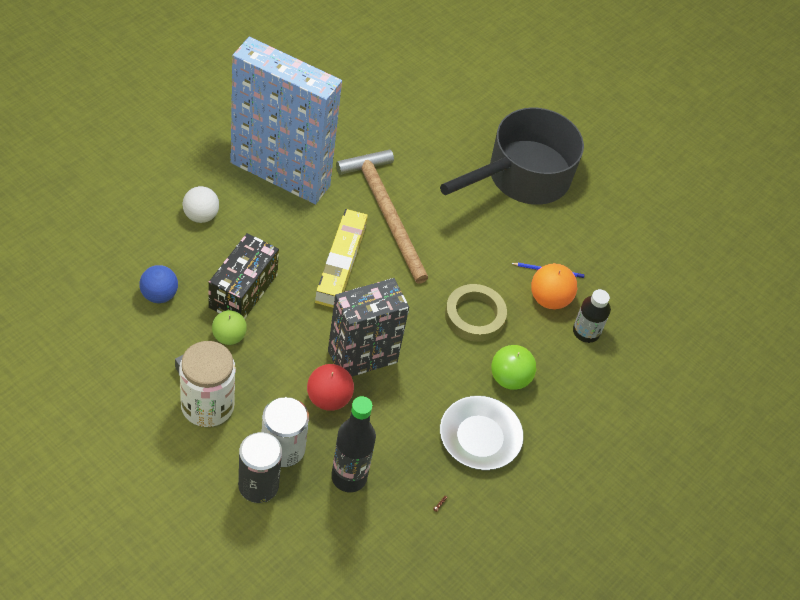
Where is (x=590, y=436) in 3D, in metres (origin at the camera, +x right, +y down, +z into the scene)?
(0.329, 0.236, 2.269)

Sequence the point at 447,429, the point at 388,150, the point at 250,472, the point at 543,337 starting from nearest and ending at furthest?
the point at 250,472, the point at 447,429, the point at 543,337, the point at 388,150

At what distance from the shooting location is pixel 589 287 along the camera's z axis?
2455 millimetres

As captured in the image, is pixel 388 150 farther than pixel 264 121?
Yes

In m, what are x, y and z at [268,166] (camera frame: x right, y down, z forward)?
(-0.248, -0.251, 2.477)

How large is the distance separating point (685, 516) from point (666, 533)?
0.05m

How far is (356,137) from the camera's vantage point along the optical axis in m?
2.60

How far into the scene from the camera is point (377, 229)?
8.123 ft

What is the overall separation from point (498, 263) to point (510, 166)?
0.620 feet

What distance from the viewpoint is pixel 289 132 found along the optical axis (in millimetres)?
2373

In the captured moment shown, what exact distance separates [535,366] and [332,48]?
0.87m

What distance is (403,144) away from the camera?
8.552 feet

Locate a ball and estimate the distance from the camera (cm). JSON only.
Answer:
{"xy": [200, 204], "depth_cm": 238.5}

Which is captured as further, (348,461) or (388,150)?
(388,150)

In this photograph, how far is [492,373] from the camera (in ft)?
7.51

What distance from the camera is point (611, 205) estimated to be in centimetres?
257.8

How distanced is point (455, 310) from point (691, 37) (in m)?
0.96

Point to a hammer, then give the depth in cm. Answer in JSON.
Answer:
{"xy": [385, 205], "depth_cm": 248.0}

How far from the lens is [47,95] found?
101.26 inches
